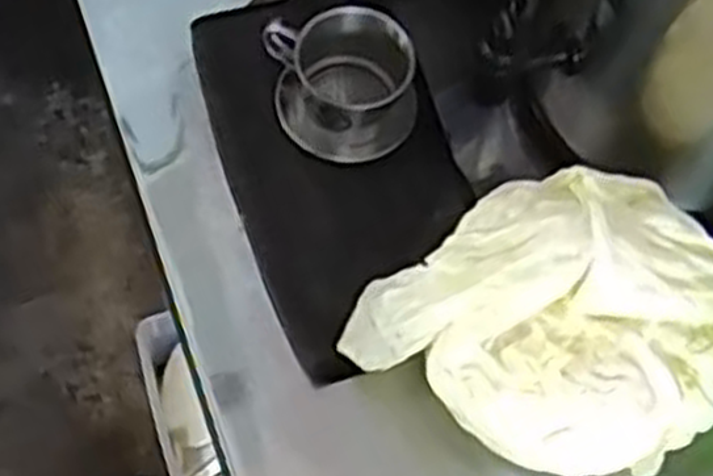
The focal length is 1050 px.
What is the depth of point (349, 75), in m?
0.635
